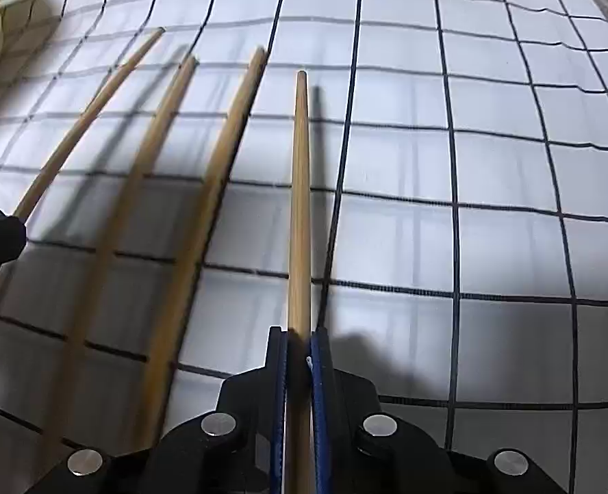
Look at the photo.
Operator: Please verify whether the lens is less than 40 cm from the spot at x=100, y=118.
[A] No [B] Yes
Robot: B
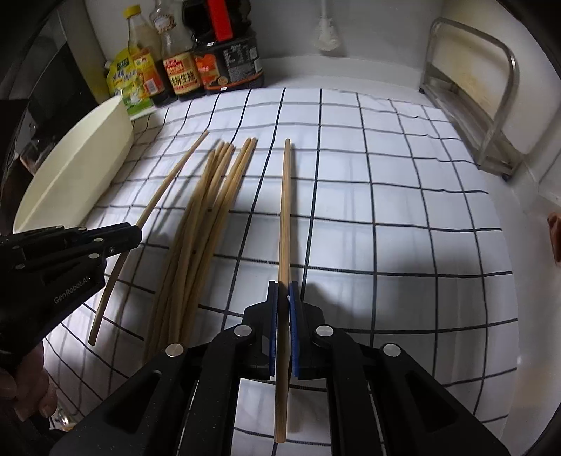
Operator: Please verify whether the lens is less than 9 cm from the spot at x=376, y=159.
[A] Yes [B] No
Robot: B
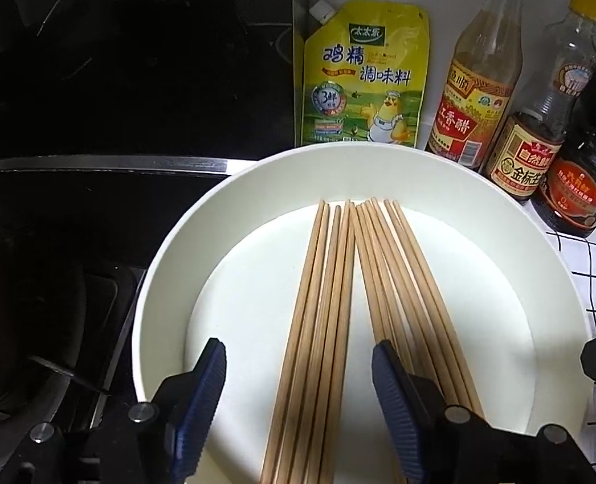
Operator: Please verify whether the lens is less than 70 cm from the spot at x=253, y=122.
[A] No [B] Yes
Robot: B
